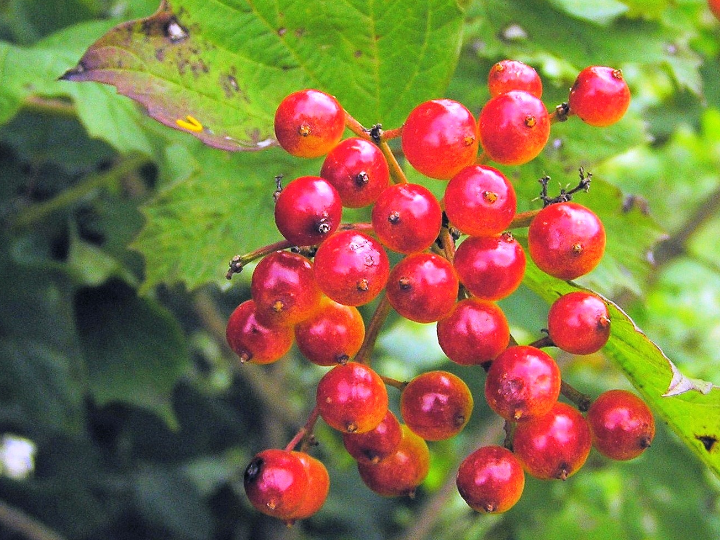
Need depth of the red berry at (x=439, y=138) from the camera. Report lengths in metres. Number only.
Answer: 0.145
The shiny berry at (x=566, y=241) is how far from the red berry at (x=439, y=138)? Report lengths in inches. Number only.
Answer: 0.8
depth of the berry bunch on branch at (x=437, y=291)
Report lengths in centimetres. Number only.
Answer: 13.9
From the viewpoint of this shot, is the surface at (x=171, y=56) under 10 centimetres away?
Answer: Nope.
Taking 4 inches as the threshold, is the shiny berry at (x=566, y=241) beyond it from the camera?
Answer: Yep.
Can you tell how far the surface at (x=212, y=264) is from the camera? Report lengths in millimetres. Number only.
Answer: 176
